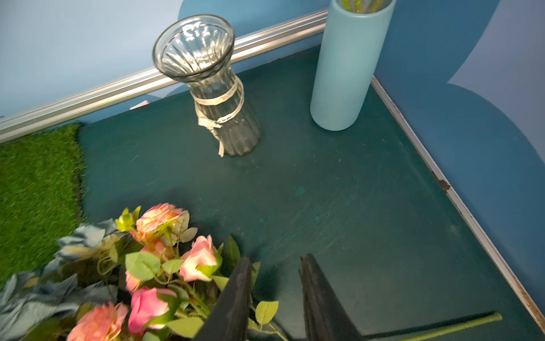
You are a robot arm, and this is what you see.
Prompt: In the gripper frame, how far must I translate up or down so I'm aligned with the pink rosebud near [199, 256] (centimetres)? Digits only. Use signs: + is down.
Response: 16.4

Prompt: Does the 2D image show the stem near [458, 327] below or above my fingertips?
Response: below

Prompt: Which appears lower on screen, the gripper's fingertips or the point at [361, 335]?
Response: the point at [361, 335]

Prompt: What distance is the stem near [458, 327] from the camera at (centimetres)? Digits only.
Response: 26.9

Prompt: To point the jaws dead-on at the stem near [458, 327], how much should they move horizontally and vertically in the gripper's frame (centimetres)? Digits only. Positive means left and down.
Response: [-25.8, 22.8]

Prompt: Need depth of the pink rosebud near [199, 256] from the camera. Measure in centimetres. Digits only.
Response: 29.3

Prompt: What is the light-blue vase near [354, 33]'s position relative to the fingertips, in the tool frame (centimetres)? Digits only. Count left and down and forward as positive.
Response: [-9.1, -11.3, 20.3]

